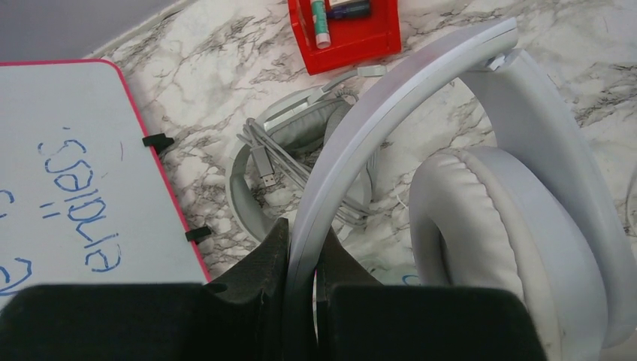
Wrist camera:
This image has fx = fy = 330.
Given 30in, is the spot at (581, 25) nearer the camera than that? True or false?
true

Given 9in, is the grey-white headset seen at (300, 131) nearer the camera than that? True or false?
false

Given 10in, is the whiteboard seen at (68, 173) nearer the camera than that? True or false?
false

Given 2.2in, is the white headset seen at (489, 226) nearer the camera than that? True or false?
false

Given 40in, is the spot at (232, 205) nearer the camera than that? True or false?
true

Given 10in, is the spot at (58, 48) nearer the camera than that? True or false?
false

